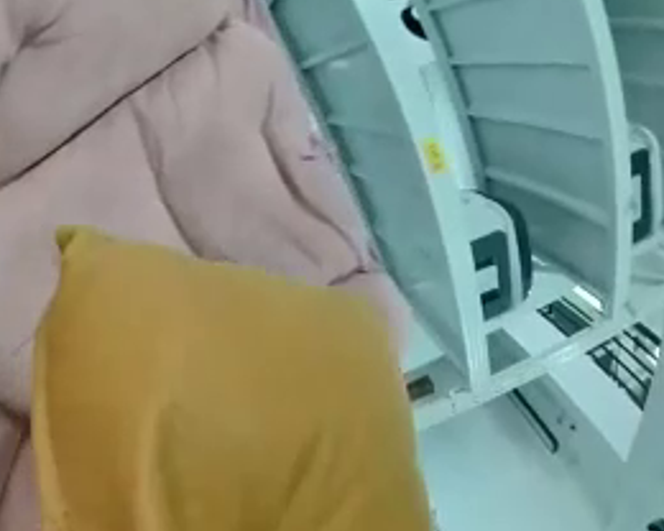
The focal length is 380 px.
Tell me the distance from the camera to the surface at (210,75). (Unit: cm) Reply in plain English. Its depth is about 41.2 cm.
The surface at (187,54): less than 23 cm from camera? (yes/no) No
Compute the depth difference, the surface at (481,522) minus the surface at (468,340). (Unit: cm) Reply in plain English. About 350.1 cm further away.
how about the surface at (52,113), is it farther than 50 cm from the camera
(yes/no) No
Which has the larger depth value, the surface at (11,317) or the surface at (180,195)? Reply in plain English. My answer is the surface at (180,195).
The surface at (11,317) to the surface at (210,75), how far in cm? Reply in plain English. That's roughly 33.1 cm.
